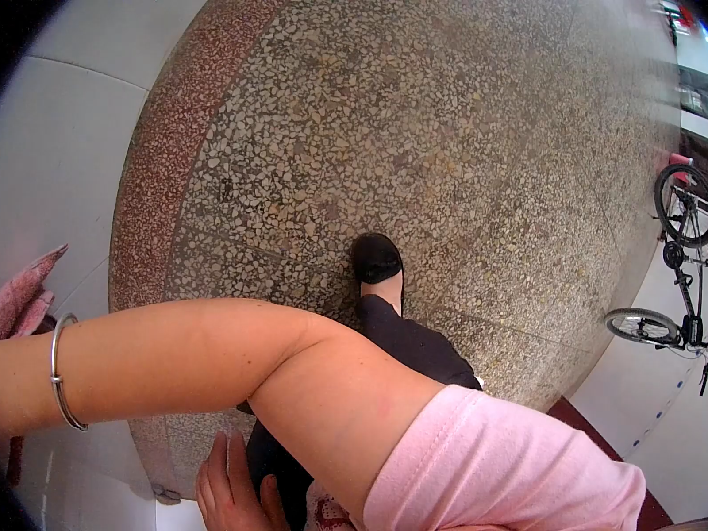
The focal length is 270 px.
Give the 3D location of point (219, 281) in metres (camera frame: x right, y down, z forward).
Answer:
(-0.249, 0.026, 0.459)

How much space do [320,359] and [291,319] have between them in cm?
3.1

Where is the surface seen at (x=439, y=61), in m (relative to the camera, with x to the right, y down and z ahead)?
(0.154, -0.397, 0.397)

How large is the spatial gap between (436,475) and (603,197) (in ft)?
3.893

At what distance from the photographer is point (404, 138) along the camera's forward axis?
1.485 ft

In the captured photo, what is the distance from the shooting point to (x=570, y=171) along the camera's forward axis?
0.600 meters

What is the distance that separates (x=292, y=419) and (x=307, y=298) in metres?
0.420

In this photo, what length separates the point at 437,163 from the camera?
49.0cm

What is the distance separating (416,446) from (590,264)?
124.9cm

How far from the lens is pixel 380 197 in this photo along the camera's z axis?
488mm

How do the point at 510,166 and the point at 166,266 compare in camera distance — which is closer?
the point at 166,266

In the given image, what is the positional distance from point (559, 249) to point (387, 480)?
92.7 cm

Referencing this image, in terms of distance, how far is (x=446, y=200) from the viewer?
0.525 meters

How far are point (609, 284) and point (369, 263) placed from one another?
5.023 feet

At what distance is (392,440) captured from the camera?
9.7 cm

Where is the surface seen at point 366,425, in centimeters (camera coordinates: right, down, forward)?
(0.4, 6.9, 10.3)

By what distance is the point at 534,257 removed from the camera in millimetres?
689

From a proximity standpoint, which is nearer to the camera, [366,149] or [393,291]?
[366,149]

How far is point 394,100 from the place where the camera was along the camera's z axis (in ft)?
1.370

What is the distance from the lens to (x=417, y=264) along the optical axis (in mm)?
573
